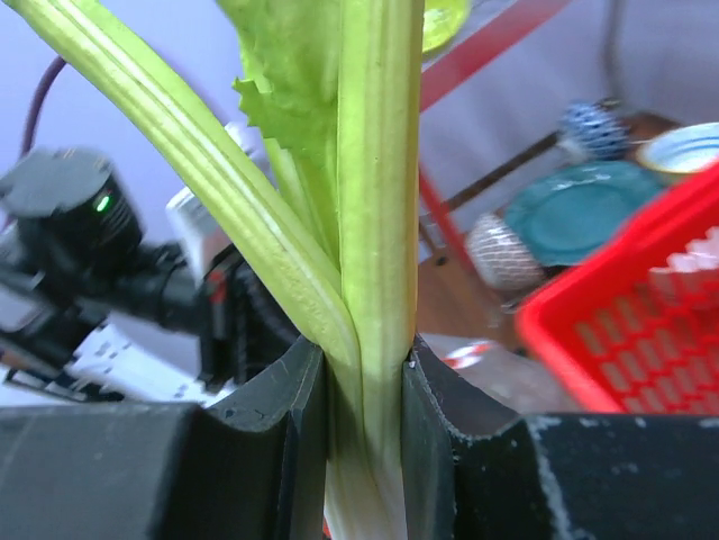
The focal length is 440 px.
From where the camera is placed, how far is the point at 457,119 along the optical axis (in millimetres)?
738

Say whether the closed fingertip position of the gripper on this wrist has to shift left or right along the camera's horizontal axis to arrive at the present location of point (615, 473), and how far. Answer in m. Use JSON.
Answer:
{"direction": "right", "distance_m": 0.019}

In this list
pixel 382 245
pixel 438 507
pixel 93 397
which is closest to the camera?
pixel 438 507

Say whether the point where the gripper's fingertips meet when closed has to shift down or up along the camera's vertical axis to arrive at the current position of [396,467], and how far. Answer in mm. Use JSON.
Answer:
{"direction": "down", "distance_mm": 32}

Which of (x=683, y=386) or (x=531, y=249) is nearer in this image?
(x=683, y=386)

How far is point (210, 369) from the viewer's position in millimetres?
290

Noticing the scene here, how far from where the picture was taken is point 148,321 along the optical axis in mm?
305

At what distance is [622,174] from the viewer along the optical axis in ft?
1.955

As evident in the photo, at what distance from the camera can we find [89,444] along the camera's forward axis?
1.26 inches

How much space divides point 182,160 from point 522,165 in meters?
0.726

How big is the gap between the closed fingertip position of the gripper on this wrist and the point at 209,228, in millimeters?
136

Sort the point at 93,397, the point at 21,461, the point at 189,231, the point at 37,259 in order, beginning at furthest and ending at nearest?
the point at 93,397, the point at 37,259, the point at 189,231, the point at 21,461

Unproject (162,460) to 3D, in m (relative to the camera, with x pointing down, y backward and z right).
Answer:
(0.014, -0.034, -0.016)

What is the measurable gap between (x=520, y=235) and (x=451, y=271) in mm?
153

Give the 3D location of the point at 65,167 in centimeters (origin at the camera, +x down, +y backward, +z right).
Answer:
(-6.3, -25.1, -17.4)

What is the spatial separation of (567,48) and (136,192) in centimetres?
72.7

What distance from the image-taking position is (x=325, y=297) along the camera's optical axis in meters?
0.103

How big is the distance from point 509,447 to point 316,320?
7.0 cm

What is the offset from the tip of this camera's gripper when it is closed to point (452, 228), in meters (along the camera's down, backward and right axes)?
(-0.067, -0.307, 0.088)

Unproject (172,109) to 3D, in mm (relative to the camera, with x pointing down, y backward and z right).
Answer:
(-37, -98, -44)

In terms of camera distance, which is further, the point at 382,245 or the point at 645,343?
the point at 645,343

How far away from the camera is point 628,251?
0.291 m

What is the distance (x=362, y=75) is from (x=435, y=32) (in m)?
0.426

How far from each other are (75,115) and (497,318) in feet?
2.074

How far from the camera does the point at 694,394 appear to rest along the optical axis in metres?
0.357

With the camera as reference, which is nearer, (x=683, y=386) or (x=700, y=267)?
(x=700, y=267)

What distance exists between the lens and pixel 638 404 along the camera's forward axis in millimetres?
346
